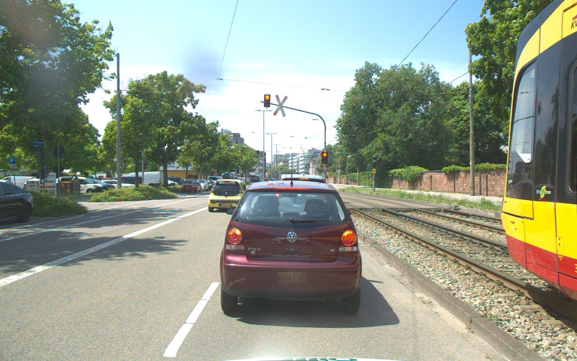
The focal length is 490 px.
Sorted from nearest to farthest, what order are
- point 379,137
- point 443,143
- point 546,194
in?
point 546,194
point 379,137
point 443,143

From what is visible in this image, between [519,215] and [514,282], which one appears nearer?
[519,215]

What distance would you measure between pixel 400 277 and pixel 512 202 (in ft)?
7.80

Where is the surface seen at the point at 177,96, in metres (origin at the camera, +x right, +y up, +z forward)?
(-13.00, 8.69, 54.44)

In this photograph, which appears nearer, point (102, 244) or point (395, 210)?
point (102, 244)

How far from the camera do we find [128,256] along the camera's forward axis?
9.35m

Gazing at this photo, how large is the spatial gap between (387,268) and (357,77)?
66.4 metres

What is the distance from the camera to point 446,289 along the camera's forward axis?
21.0 feet

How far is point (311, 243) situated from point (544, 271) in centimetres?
260

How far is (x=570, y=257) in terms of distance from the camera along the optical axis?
15.8 ft

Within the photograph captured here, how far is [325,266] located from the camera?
5.12m

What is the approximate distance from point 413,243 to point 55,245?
27.5ft

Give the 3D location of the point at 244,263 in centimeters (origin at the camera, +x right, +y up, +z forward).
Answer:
(-52, -88, 517)

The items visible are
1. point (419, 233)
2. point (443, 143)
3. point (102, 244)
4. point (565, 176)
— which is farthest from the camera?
point (443, 143)

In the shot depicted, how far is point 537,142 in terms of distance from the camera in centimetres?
554

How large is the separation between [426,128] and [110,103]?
4376 cm

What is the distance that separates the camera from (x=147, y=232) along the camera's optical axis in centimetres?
1328

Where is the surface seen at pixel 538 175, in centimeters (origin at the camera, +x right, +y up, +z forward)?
(276, 2, 546)

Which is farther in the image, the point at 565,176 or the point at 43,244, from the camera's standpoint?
the point at 43,244

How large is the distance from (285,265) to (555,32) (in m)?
3.71

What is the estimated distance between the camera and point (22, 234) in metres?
14.0

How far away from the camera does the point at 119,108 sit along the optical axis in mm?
37825

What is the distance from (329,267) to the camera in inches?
200
